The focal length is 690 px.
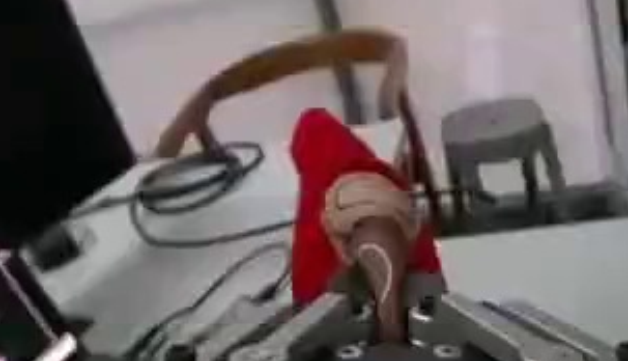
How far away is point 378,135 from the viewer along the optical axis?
97.3 cm

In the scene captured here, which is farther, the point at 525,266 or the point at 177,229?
the point at 177,229

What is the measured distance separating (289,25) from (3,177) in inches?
52.74

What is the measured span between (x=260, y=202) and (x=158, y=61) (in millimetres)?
1367

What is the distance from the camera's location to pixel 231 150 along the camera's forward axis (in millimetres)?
1091

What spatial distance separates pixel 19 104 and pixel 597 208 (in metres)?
1.581

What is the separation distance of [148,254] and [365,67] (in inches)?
48.57

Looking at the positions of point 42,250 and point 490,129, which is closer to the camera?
point 42,250

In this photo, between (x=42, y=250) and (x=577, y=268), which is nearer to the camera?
(x=577, y=268)

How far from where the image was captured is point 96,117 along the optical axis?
33.18 inches

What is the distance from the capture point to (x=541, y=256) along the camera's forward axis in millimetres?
618

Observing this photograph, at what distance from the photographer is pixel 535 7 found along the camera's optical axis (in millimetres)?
1752

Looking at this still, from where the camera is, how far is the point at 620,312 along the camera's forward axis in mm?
527

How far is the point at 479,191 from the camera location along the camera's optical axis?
5.469 ft

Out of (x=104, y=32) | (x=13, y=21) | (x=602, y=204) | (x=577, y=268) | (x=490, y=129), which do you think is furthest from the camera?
(x=104, y=32)

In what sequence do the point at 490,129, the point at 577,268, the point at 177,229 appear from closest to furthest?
the point at 577,268, the point at 177,229, the point at 490,129

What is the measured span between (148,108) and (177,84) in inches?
5.69

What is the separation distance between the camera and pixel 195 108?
1.633 meters

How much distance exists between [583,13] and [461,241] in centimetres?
129.4

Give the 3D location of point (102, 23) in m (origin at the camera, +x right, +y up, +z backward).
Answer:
(-0.662, 0.493, -2.136)

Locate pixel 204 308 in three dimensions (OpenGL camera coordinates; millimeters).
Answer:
(-109, -126, -705)

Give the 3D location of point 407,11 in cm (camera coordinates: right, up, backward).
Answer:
(26.1, 47.2, -186.7)

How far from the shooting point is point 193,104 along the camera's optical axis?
164.3 centimetres
